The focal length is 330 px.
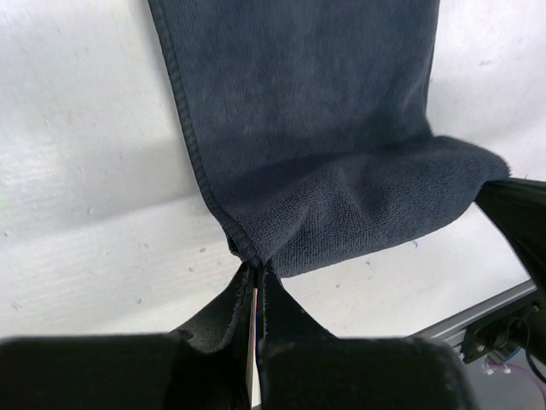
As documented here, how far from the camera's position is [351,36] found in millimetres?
174

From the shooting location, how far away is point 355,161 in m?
0.183

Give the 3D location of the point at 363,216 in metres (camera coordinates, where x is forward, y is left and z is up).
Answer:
(0.157, -0.040, -0.004)

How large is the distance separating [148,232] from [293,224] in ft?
0.296

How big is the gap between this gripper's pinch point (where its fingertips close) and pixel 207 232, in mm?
65

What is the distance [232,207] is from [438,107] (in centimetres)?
16.4

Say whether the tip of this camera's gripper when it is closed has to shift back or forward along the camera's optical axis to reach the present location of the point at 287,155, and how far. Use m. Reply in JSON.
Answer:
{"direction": "forward", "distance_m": 0.040}

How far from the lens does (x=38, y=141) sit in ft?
0.480

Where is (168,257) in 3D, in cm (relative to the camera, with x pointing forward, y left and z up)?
(19.9, 6.6, -3.0)

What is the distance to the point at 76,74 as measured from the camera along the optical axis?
0.141 m

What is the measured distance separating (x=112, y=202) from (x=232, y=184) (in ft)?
0.205

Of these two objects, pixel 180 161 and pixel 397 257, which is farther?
pixel 397 257

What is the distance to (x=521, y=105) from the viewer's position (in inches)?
10.35

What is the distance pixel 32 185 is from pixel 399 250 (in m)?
0.259

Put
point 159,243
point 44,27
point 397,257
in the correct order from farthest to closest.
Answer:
point 397,257 > point 159,243 > point 44,27

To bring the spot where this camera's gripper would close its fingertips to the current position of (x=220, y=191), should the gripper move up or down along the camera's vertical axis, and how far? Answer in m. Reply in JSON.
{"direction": "up", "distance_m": 0.033}

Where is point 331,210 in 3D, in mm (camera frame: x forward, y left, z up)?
(154, -24, -1)

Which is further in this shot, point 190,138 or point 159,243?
point 159,243

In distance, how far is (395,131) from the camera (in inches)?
8.12

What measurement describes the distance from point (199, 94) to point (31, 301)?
14.3 centimetres

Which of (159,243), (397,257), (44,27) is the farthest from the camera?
(397,257)

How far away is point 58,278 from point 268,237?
0.124m

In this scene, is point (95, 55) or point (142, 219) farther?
point (142, 219)

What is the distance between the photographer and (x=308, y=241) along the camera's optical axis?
149mm

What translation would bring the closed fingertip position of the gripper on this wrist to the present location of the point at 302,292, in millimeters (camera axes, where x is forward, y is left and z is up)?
(112, -27, -42)

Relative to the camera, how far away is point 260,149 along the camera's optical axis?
18.1cm

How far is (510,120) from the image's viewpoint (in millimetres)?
265
